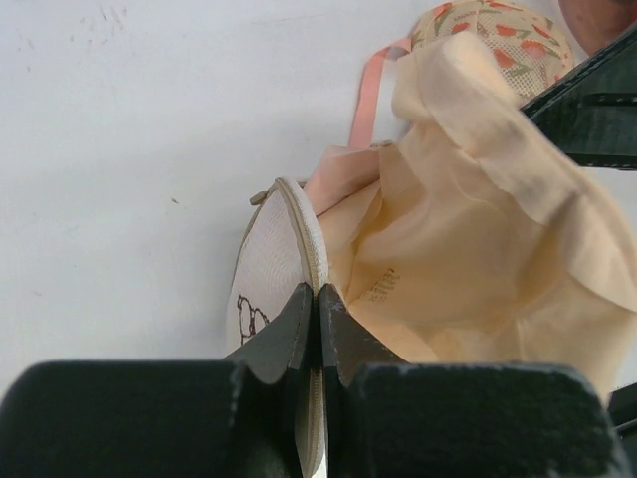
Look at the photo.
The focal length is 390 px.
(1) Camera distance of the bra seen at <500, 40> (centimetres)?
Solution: I'd say 38 cm.
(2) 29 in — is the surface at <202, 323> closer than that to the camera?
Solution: Yes.
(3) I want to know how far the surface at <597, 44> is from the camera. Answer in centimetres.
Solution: It's roughly 45 cm from the lens.
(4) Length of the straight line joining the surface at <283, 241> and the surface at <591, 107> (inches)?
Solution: It's about 5 in.
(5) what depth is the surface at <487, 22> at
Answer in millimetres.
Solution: That's 384 mm.
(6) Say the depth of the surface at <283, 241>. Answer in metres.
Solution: The surface at <283, 241> sits about 0.16 m away.
